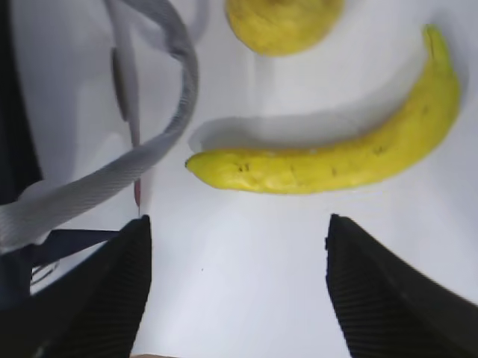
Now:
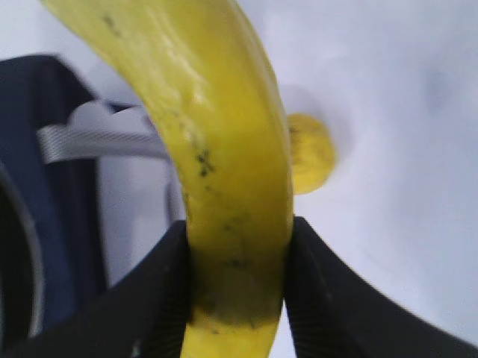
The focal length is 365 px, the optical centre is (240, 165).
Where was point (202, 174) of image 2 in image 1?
moved
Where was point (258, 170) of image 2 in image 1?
moved
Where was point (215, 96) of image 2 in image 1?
moved
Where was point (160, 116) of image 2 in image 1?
moved
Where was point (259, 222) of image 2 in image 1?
moved
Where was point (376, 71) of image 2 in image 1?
out of view
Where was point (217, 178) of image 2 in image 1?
moved
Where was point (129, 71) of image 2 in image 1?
moved
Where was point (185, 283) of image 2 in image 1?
on the gripper
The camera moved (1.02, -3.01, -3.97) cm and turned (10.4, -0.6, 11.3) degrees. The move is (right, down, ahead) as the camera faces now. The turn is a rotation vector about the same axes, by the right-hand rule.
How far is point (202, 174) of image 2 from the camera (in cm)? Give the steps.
Same point in image 1: it moved, so can't triangulate
Depth by eye ≈ 8.5 cm
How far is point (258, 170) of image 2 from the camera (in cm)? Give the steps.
Same point in image 1: it moved, so can't triangulate
Depth by eye ≈ 8.5 cm
